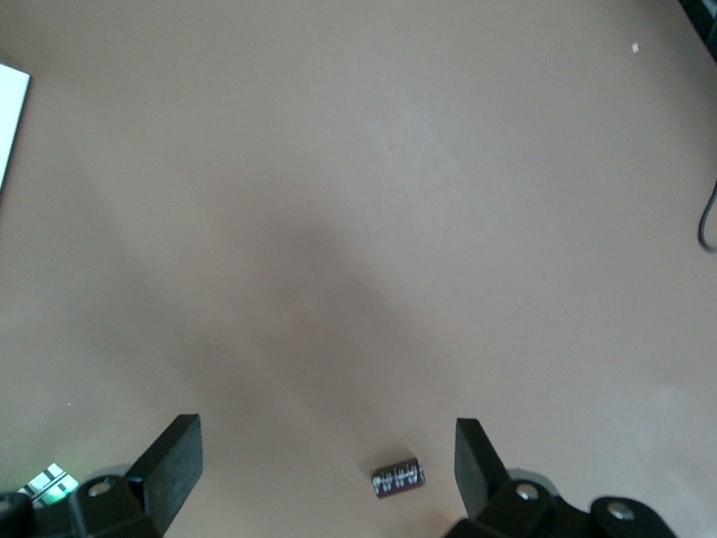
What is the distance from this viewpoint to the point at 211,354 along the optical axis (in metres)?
0.54

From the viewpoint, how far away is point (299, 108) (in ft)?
1.60

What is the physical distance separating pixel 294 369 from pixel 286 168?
9.56 inches

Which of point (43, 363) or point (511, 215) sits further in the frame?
point (43, 363)

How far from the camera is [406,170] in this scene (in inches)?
19.38

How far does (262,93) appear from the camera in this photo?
0.49m

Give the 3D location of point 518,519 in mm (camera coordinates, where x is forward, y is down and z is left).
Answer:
(95, 55, -35)

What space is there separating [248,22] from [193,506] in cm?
60.7

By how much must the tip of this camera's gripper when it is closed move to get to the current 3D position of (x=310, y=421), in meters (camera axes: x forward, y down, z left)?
(0.384, 0.132, 0.053)

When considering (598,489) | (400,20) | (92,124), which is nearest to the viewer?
(400,20)

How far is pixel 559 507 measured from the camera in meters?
0.10

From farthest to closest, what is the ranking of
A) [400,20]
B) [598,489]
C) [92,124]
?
[598,489] > [92,124] > [400,20]

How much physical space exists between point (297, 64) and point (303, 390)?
1.261 ft

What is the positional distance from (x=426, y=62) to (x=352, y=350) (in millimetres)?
340

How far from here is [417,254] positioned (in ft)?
1.66

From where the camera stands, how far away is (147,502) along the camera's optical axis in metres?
0.11

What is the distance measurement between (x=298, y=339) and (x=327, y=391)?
3.00 inches

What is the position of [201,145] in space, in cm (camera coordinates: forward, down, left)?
(50.0, -14.5, 18.5)

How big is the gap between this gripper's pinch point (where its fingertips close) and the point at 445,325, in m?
0.37

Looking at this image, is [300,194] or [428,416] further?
[428,416]

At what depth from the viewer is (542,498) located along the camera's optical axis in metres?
0.10

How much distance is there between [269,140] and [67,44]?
254 millimetres

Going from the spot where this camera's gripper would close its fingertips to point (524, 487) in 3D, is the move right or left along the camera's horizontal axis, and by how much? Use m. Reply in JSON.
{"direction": "right", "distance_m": 0.051}

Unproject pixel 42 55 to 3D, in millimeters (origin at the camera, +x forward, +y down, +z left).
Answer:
(493, -247, 366)

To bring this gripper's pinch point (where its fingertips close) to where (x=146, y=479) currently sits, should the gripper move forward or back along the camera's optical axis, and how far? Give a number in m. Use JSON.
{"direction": "back", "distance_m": 0.051}

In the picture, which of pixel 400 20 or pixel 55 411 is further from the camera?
pixel 55 411

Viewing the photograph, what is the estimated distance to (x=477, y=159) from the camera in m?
0.49
